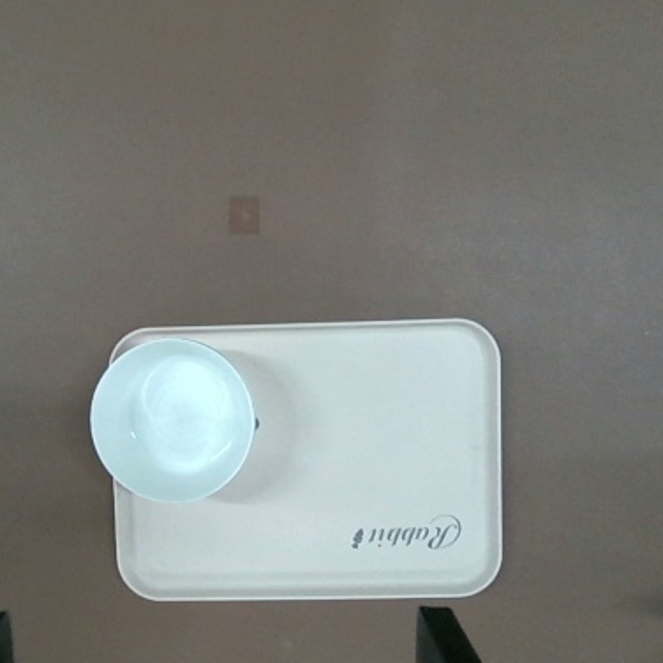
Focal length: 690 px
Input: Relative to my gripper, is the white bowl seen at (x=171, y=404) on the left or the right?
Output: Left, no doubt.
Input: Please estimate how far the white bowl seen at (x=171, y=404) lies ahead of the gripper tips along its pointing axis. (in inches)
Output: The white bowl seen at (x=171, y=404): 14 inches.
